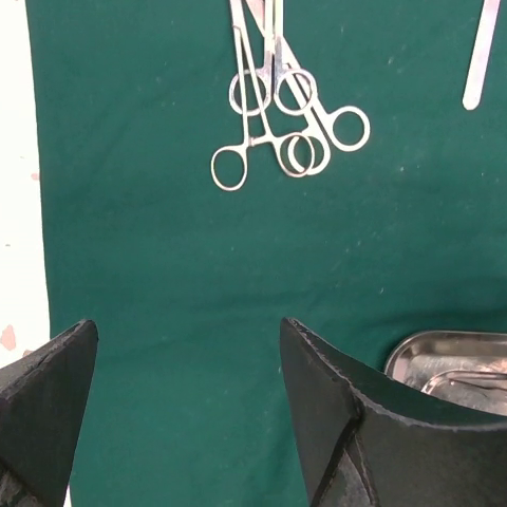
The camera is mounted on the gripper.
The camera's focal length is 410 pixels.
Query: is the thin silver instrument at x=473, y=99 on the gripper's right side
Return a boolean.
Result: True
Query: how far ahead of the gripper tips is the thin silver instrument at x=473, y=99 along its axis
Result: 173 millimeters
